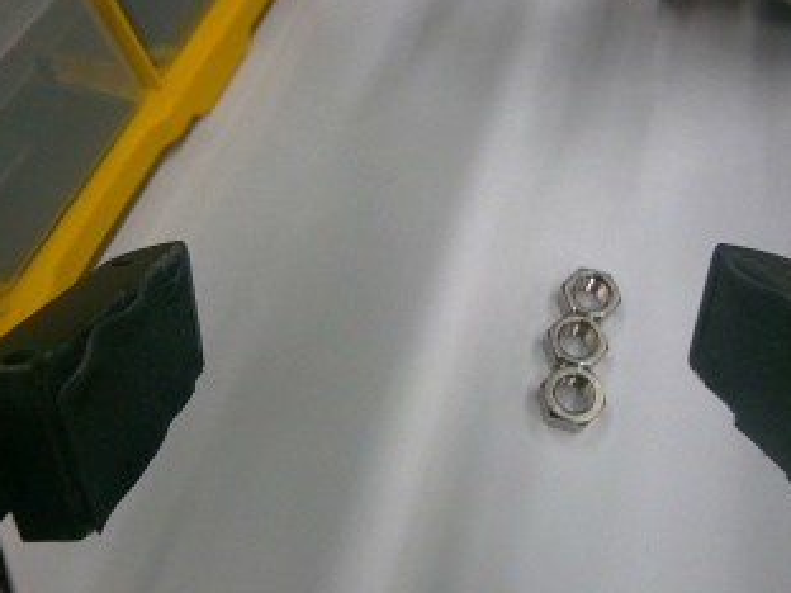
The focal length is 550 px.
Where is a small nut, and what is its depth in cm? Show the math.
Location: (589, 290)
Endpoints: (564, 293), (619, 293)
Span in the image = 619 − 564 = 55 px
True span ≈ 2.1 cm
Distance from the camera = focal length × true span ÷ span in the image = 550 × 2.1 ÷ 55 = 21.0 cm
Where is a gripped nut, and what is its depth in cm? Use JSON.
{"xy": [576, 345], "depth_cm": 21.8}
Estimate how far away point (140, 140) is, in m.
0.248
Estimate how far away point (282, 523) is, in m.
0.196
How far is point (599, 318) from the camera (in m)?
0.215
